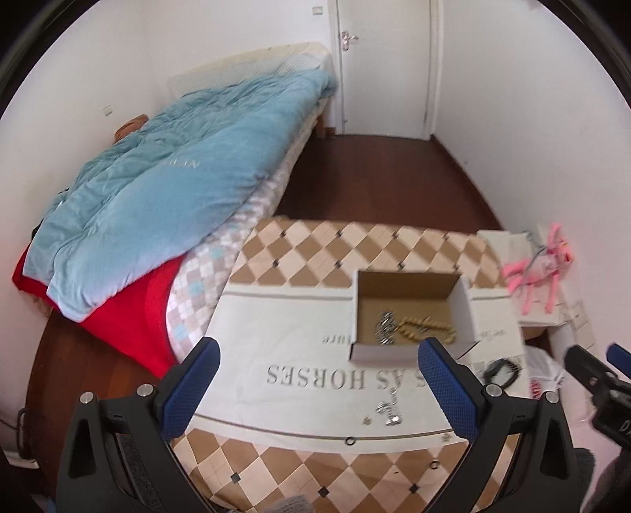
### Depth of point (419, 173) from the viewer? A rough figure will do. Say it as you would aloud.
One hundred fifty-five centimetres

### Depth of point (444, 371) from the viewer? A rough figure will do. Say it as you would aloud.
Eight centimetres

### Depth of point (389, 99) from the viewer? A rough figure will do. Say it as you would aloud.
One hundred seventy-three centimetres

### Depth of point (225, 240) from the viewer? A rough figure will do. Say it as you would aloud.
Fifty centimetres

### Depth of point (293, 80) from the viewer? A rough figure will do. Say it as you would aloud.
One hundred twenty-one centimetres

### Depth of point (258, 128) from the viewer? A rough figure will do. Say it as you would aloud.
Sixty centimetres

### How far away does point (346, 241) sit from the point where this was shot? A rough figure will do. Say it as you would aloud.
Fifty centimetres

### Distance, point (258, 128) to point (293, 80)? A rough figure will do. Say it as you would aloud.
One hundred centimetres

